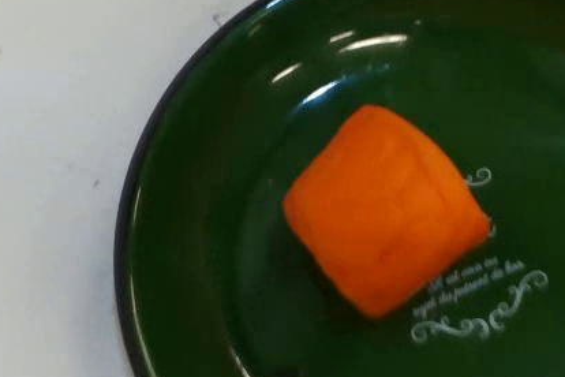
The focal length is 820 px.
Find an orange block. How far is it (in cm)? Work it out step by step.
Location: (382, 209)
Opposite edges: (330, 142), (434, 277)
Size in pixels = sqrt((434 - 330)^2 + (277 - 142)^2) = 170 px
Physical size ≈ 5.5 cm
Depth = focal length * physical size / size in pixels = 820 * 5.5 / 170 = 26.5 cm
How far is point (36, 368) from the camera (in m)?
0.302
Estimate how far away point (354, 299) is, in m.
0.259
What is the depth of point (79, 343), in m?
0.304
